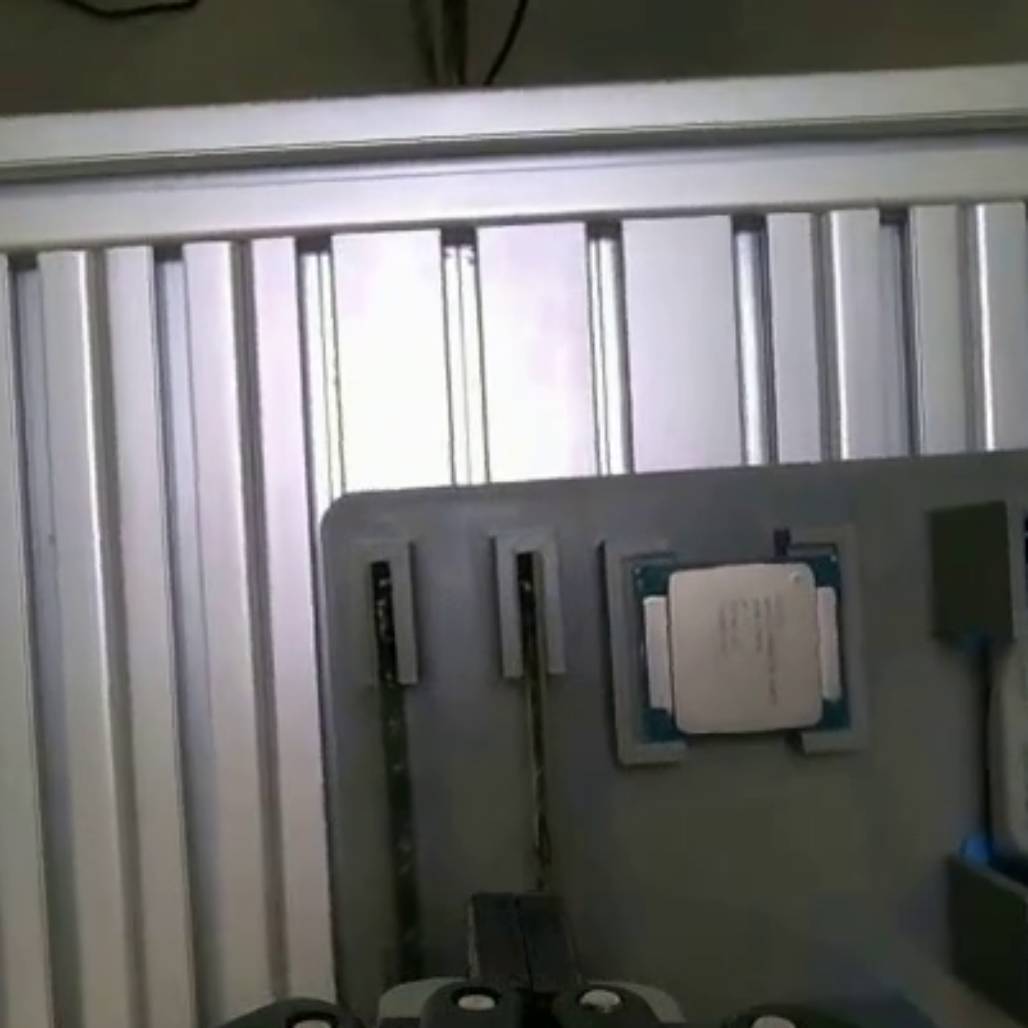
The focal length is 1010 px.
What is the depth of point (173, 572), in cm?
28.1
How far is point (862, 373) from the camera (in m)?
0.276
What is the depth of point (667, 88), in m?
0.275
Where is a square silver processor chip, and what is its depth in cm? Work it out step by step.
Location: (744, 644)
Endpoints: (740, 565), (750, 731)
Size in pixels = √((750 - 740)² + (731 - 565)²) = 166 px
True size ≈ 4.2 cm
Distance from the camera = focal length × true size / size in pixels = 1010 × 4.2 / 166 = 25.6 cm
